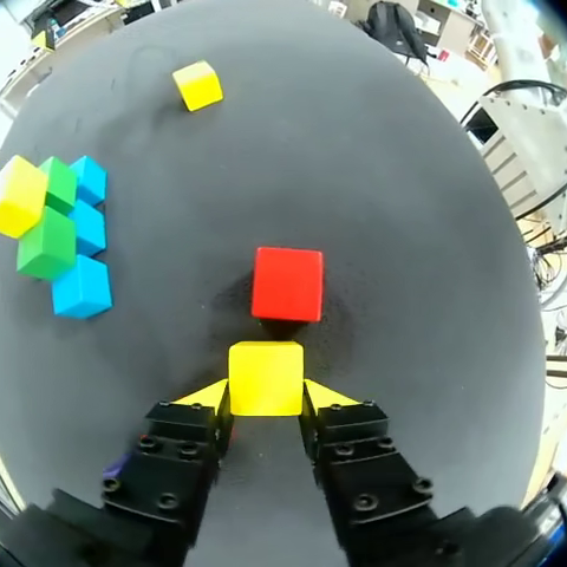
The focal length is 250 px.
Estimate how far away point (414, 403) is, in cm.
12.1
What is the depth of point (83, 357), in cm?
14.0
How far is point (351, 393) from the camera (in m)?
0.13
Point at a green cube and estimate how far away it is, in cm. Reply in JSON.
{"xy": [53, 259], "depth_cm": 9.7}
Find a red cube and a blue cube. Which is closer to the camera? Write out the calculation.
Red cube: at (286, 272), depth ≈ 10.8 cm
Blue cube: at (92, 177), depth ≈ 14.0 cm
Compare the depths: 10.8 < 14.0
Answer: red cube
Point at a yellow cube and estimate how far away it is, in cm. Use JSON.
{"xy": [266, 371], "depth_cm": 9.3}
